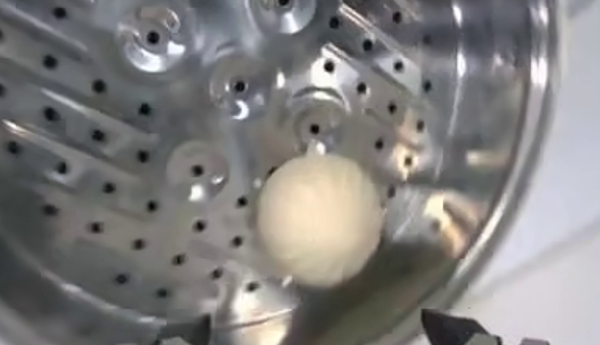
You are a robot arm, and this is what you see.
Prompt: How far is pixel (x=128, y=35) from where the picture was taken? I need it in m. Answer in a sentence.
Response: The distance between the lens and pixel (x=128, y=35) is 0.260 metres.

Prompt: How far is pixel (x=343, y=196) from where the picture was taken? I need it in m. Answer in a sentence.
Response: The distance between the lens and pixel (x=343, y=196) is 0.277 metres.

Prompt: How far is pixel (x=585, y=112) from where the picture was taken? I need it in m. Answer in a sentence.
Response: The distance between the lens and pixel (x=585, y=112) is 0.574 metres.

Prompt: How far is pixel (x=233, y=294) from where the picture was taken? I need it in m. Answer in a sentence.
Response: The distance between the lens and pixel (x=233, y=294) is 0.307 metres.

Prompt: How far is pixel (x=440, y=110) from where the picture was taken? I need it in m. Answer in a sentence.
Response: The distance between the lens and pixel (x=440, y=110) is 0.322 metres.

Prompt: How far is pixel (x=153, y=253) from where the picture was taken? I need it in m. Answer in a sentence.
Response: The distance between the lens and pixel (x=153, y=253) is 0.286 metres.

